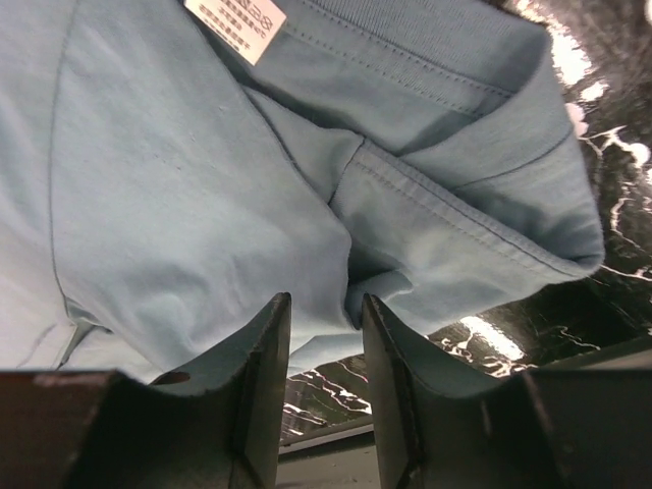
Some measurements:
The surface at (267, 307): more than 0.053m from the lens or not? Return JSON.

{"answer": true}

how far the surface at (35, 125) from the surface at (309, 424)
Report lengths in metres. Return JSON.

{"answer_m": 0.302}

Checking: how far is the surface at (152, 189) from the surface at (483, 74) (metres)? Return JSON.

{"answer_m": 0.139}

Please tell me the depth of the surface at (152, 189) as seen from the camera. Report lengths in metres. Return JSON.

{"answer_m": 0.175}

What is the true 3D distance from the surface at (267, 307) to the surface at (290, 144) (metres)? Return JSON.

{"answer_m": 0.058}

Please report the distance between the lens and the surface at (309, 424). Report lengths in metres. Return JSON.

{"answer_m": 0.356}

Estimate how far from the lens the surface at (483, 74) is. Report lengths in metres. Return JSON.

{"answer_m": 0.121}

